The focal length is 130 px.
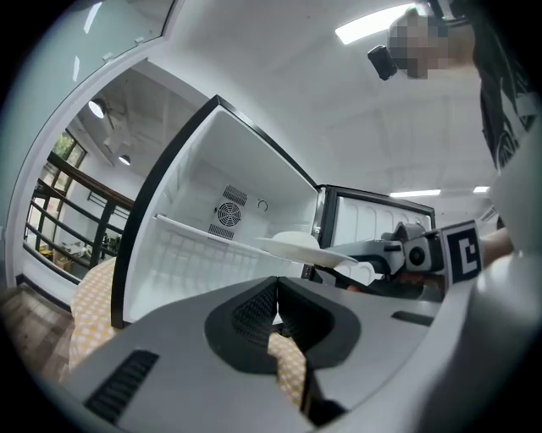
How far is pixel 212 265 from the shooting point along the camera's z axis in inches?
15.09

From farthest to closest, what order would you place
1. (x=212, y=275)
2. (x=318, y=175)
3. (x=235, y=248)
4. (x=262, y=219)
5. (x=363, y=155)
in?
(x=363, y=155), (x=318, y=175), (x=262, y=219), (x=235, y=248), (x=212, y=275)

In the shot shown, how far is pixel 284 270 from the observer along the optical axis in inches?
15.02

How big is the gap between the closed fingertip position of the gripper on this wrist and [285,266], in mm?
295

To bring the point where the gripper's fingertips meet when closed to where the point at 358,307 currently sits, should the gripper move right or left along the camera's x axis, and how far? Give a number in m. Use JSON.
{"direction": "right", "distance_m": 0.040}

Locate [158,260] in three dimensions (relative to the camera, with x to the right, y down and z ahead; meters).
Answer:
(-0.321, 0.124, 0.279)

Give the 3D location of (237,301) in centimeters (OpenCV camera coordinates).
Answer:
(-2.1, 5.1, 6.7)

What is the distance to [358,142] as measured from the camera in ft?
7.732

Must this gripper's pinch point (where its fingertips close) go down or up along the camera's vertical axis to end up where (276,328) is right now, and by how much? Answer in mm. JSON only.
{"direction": "down", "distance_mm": 258}

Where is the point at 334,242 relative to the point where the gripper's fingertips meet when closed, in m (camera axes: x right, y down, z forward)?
(0.163, 0.019, 0.221)

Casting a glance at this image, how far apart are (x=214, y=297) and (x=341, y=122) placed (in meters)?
3.205

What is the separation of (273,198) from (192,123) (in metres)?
0.386

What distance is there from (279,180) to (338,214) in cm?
21.0

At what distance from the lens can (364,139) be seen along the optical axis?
225.7 cm

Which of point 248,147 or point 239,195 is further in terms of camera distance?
point 239,195

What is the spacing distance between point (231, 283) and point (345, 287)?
0.410m

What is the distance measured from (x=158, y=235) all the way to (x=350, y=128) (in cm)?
331.7

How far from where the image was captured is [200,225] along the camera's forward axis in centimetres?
36.4

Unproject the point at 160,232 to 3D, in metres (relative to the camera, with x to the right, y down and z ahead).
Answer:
(-0.313, 0.045, 0.287)

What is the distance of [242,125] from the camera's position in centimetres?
24.0

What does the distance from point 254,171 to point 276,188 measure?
0.332ft

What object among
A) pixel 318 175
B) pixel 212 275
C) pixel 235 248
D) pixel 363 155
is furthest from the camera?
pixel 363 155

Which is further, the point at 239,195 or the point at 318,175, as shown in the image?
the point at 318,175

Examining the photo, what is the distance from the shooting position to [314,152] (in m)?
2.216

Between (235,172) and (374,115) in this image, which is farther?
(374,115)

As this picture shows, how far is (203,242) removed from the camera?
1.219 feet

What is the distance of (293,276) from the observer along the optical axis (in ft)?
1.157
